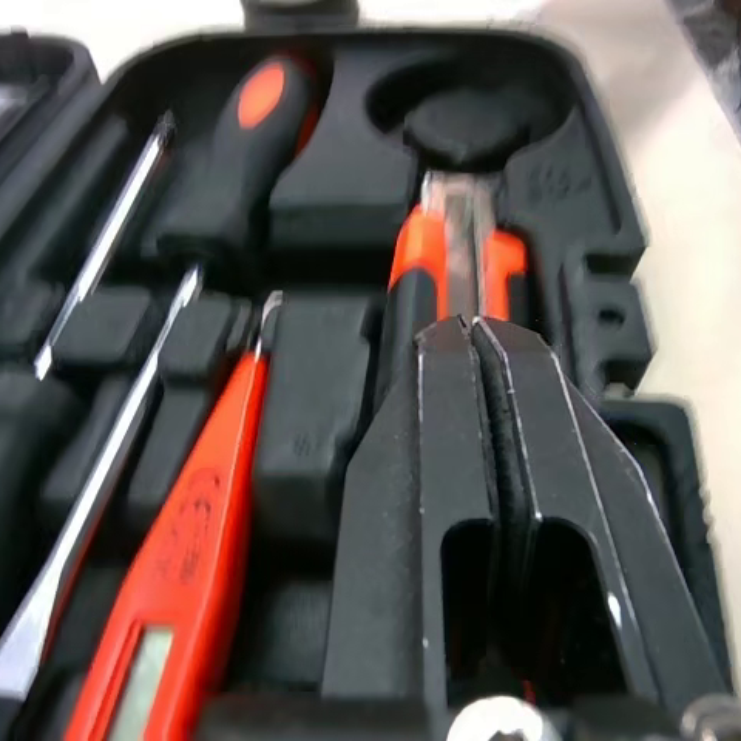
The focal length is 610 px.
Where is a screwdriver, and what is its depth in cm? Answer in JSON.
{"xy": [161, 656], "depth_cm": 8.3}
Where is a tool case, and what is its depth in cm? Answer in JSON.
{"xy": [479, 528], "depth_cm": 5.7}
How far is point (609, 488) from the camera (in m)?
0.06
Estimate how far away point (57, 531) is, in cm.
10.5
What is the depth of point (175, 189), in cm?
15.9
